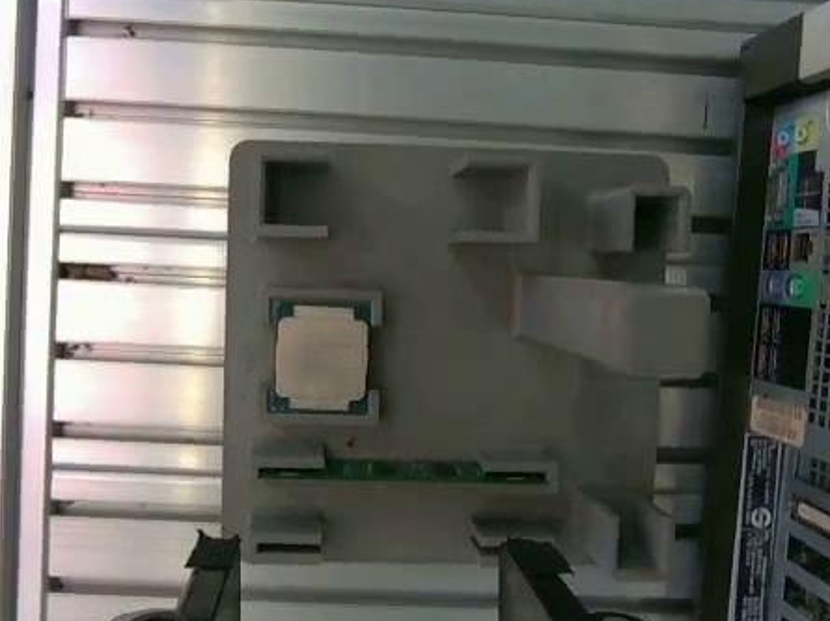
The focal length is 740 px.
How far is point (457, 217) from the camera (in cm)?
36.2
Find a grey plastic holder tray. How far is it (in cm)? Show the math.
Position in the image: (500, 420)
Edge pixels: (460, 560), (471, 152)
Apparent span = √((471 − 460)² + (560 − 152)²) = 408 px
Real span ≈ 20.2 cm
Depth = focal length × real span ÷ apparent span = 740 × 20.2 ÷ 408 = 36.6 cm
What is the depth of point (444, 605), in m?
0.378
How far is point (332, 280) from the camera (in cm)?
36.2
